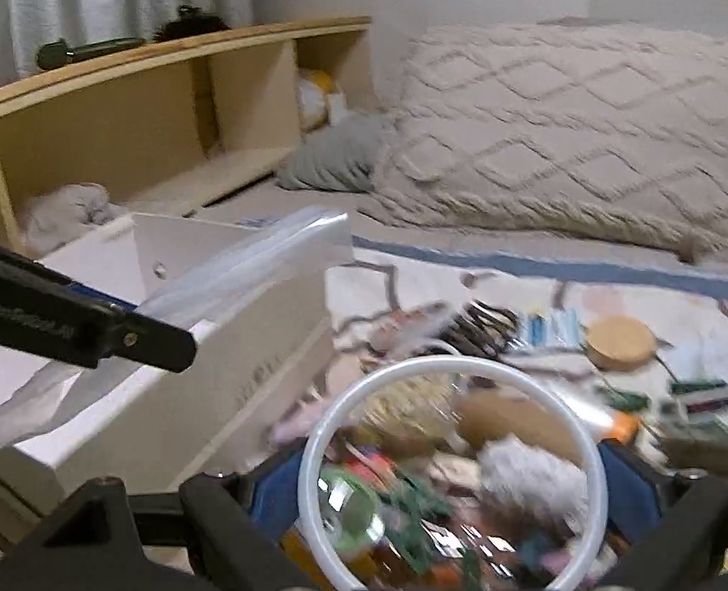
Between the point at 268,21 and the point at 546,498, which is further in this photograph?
the point at 268,21

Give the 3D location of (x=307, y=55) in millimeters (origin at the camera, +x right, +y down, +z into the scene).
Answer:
(-174, -650, 1357)

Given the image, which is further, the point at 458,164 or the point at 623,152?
the point at 458,164

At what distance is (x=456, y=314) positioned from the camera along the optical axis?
48.5cm

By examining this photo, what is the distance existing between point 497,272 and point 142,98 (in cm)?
86.0

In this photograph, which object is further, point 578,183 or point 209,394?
point 578,183

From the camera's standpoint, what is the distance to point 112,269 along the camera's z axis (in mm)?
562

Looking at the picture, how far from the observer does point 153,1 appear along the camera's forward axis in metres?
1.043

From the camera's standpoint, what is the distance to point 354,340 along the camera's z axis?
0.543 meters

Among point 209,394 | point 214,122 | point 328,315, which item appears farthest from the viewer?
point 214,122

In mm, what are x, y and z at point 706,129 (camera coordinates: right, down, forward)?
(478, -248, 629)

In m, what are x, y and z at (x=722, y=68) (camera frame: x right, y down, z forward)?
(0.519, -0.354, 0.620)

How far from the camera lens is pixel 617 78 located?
0.685m

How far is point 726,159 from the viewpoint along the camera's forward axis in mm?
620

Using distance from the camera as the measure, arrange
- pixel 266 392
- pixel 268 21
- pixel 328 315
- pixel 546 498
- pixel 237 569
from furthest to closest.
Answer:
pixel 268 21, pixel 328 315, pixel 266 392, pixel 546 498, pixel 237 569

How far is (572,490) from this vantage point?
0.881 ft

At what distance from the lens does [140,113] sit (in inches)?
40.31

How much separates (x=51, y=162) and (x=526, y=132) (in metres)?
0.831

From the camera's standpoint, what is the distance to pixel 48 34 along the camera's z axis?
0.839m

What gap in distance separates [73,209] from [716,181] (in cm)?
97.5

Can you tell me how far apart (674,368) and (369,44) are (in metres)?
1.186

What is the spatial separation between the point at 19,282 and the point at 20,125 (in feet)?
2.966

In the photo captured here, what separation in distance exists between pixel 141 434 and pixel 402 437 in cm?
17.7
